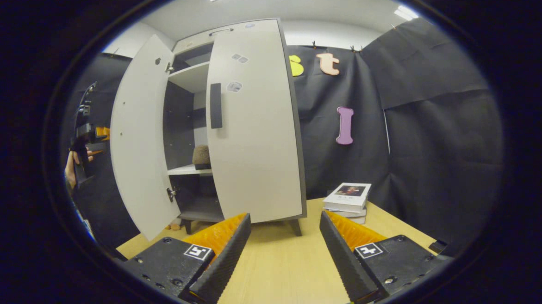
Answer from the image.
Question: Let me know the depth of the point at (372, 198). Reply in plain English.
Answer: About 90.5 centimetres.

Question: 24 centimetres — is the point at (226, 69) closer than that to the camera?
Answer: no

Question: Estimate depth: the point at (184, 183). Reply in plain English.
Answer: It's roughly 55.8 centimetres from the lens.

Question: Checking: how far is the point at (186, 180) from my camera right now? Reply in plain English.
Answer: Roughly 58.3 centimetres.

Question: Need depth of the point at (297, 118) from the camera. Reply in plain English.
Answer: It's 43.8 centimetres away.

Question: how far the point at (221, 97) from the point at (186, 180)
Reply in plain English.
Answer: I get 44.4 centimetres.

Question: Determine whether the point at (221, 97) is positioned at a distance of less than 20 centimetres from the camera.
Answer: no

